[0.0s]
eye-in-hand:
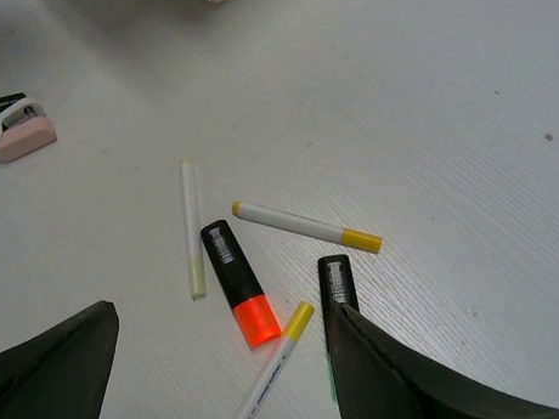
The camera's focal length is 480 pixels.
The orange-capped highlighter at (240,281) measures 2.7 centimeters across.
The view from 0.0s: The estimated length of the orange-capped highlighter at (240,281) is 10.7 centimeters.
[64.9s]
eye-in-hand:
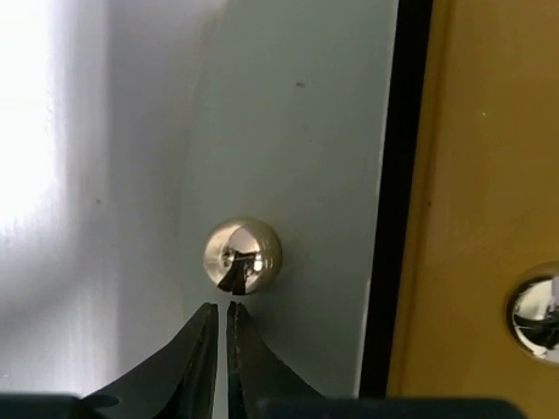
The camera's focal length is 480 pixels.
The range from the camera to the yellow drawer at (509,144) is 10.1 centimeters.
